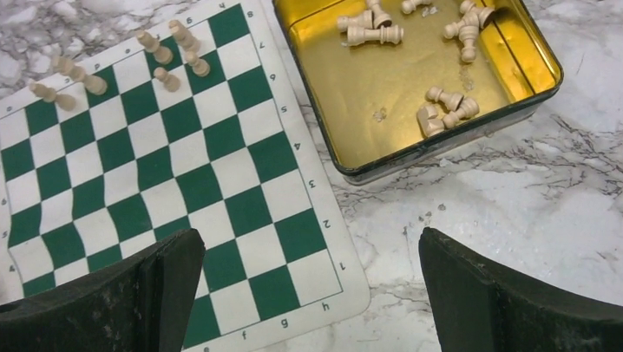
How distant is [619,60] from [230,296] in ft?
1.229

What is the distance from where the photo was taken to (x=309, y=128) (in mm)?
340

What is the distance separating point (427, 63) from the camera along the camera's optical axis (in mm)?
326

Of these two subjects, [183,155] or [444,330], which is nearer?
[444,330]

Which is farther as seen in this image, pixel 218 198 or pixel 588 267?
pixel 218 198

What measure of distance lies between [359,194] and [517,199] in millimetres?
125

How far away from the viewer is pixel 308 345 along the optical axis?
0.301 metres

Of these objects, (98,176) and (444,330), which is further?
(98,176)

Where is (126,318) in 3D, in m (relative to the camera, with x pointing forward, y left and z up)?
(0.093, 0.046, -0.035)

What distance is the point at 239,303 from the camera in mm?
319

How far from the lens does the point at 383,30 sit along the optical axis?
0.324 m

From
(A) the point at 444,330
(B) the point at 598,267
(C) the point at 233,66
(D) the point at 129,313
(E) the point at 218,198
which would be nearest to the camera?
(D) the point at 129,313

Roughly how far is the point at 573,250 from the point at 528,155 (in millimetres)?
80

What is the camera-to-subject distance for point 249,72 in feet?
1.192

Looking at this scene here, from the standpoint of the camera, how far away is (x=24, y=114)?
41.1 centimetres

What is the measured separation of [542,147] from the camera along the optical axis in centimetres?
29.5

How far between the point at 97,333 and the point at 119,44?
0.397 m

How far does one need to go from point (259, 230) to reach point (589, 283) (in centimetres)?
26.0

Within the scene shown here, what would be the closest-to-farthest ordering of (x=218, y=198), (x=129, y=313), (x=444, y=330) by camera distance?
1. (x=129, y=313)
2. (x=444, y=330)
3. (x=218, y=198)

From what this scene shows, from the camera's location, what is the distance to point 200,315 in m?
0.323

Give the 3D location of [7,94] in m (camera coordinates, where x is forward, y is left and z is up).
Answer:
(0.424, 0.335, 0.090)

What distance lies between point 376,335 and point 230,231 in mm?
151

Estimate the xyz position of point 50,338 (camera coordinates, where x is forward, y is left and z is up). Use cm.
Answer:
(6.8, 4.7, -2.9)
